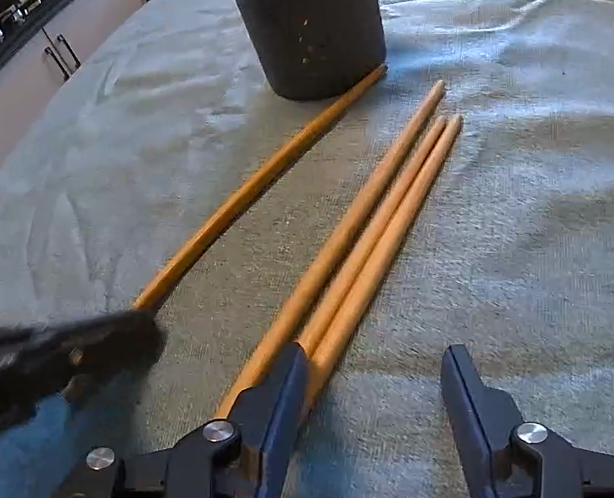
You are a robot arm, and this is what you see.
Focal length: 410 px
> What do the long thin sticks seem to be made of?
They seem to be made of wood or bamboo.
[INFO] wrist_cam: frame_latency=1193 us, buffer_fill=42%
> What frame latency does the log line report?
The log line reports a frame latency of 1193 us.
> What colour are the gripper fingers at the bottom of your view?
Black or very dark grey.
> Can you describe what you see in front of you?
Four slender sticks lie on a cloth-covered surface, three of them close together and one apart to the left. A dark container stands at the top of the view, and dark gripper parts show along the bottom and left edges. Part of a pale cabinet with dark handles is visible in the top left corner.
> The single chopstick near (260,189) and the dark perforated utensil holder near (310,4): distance? No need to be exact. Reply in plain English.
The estimated distance from the dark perforated utensil holder near (310,4) to the single chopstick near (260,189) is 9 centimeters.
